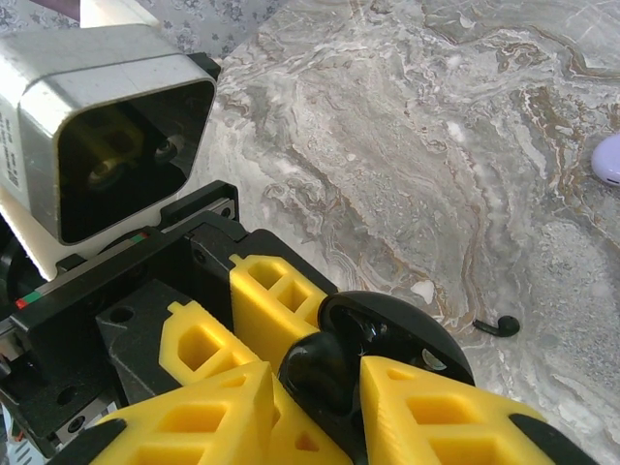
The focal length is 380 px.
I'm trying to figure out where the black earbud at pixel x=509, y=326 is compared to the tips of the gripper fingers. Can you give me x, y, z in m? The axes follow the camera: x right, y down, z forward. (0.149, 0.036, 0.191)
